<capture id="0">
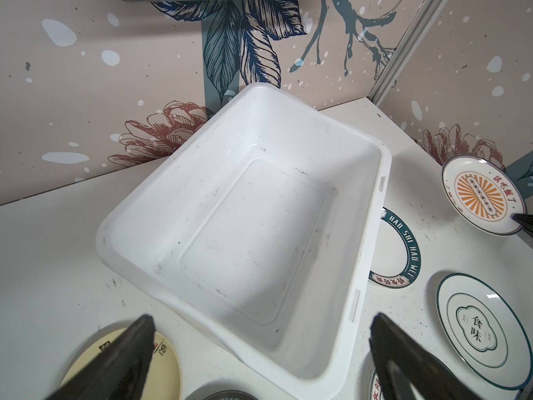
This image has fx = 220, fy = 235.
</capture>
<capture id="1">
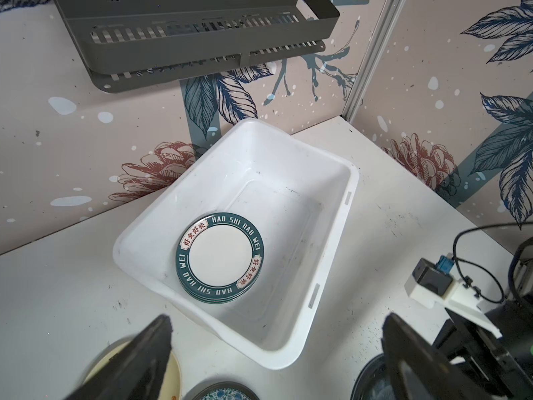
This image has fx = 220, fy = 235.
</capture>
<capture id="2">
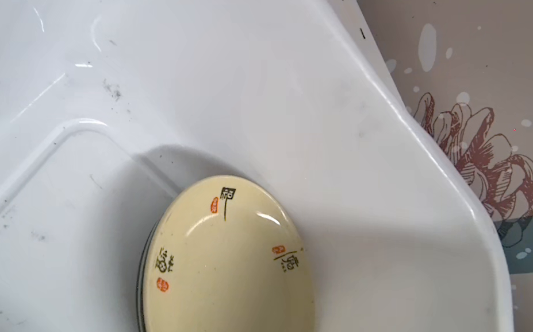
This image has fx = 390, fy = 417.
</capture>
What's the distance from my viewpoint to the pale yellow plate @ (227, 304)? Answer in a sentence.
I'd say 10.8in.
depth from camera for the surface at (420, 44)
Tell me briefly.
Approximately 25.7in.
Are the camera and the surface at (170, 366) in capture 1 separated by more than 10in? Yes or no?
Yes.
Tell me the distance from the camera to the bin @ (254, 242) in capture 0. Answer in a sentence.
It's about 17.2in away.
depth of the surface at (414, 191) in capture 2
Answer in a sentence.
The camera is 10.5in from the surface at (414, 191) in capture 2.
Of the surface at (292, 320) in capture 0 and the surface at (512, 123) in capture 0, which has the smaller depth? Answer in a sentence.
The surface at (292, 320) in capture 0 is closest.
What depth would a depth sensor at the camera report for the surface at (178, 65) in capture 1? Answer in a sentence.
The depth is 12.4in.
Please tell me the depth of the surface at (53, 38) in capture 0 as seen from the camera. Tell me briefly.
11.4in or so.
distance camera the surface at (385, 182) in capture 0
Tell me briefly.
15.7in.
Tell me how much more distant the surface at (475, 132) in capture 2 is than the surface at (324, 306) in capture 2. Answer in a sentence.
The surface at (475, 132) in capture 2 is 12.8in farther back.
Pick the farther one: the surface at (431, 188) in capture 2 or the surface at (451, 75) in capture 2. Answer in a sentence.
The surface at (451, 75) in capture 2 is further away.
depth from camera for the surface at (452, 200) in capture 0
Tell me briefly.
Depth: 18.2in.
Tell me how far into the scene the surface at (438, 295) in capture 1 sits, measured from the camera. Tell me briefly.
Somewhere near 10.3in.
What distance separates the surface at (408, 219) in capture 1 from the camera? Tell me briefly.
Roughly 25.0in.
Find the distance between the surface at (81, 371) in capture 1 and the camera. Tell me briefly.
15.1in from the camera.
